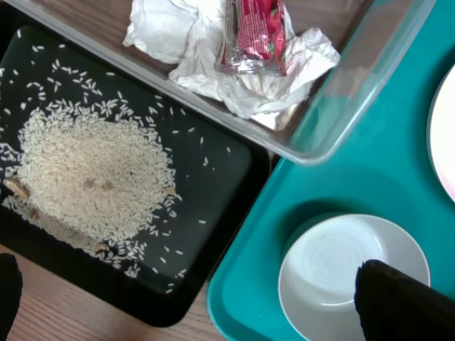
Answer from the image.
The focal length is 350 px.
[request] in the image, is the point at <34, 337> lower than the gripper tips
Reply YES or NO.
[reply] YES
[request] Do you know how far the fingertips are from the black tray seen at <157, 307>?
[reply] 26 centimeters
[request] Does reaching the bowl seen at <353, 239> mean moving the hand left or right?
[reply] right
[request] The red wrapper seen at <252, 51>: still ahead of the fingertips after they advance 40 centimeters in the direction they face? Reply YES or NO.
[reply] NO
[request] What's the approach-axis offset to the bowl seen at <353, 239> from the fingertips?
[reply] 18 centimeters
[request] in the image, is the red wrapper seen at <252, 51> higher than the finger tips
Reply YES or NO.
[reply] YES
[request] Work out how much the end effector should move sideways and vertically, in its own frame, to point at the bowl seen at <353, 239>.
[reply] right: 15 centimeters, down: 14 centimeters
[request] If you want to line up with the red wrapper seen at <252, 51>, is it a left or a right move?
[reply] right
